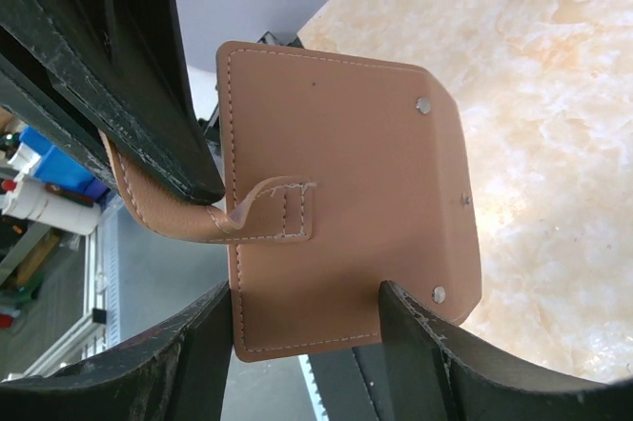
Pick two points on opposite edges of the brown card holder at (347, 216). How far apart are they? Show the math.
Real span ~ 10.3 cm
Opposite edges: (268, 46), (319, 350)
Span in pixels = sqrt((319 - 268)**2 + (350 - 46)**2) = 308 px
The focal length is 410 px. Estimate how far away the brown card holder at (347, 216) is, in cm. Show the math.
Distance from the camera = focal length * real span / span in pixels = 410 * 10.3 / 308 = 13.7 cm
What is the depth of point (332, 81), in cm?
14.2
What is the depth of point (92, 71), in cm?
8.5
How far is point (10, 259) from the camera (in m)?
3.01
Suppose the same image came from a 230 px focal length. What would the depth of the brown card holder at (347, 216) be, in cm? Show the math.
Distance from the camera = focal length * real span / span in pixels = 230 * 10.3 / 308 = 7.7 cm
